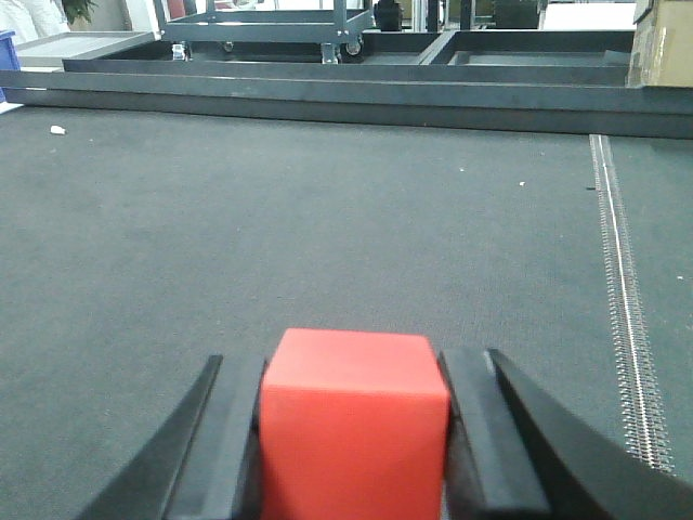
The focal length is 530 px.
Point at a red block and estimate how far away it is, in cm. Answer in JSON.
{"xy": [354, 403], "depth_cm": 9.3}
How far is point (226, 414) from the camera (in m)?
0.09
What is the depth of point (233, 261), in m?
0.63
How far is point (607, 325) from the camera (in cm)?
50.0
